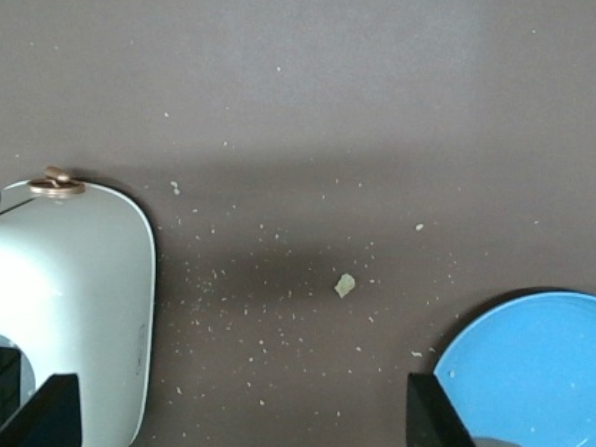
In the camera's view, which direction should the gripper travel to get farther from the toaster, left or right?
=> right
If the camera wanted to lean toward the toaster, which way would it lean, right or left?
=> left
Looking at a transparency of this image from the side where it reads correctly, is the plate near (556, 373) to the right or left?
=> right
